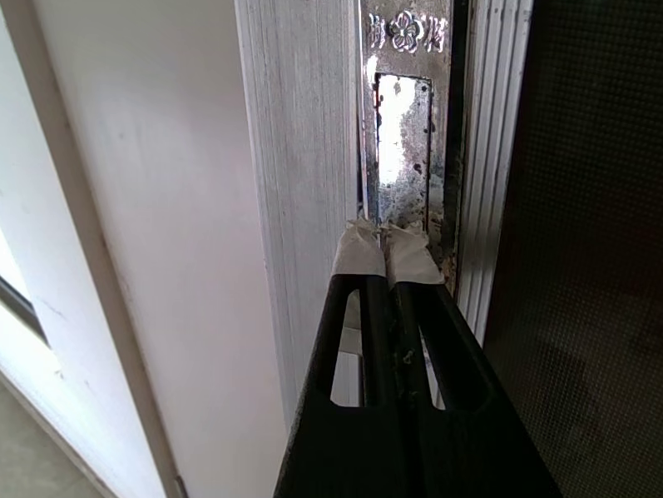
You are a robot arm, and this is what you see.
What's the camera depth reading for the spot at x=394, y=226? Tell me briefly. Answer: The camera sees the spot at x=394, y=226 at a depth of 13.2 centimetres.
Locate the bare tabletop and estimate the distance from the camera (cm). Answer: The camera can't see the bare tabletop from here.
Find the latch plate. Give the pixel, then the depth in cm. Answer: x=406, y=111, 12.7 centimetres
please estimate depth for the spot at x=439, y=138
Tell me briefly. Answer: From where the picture was taken, the spot at x=439, y=138 is about 12.6 centimetres away.
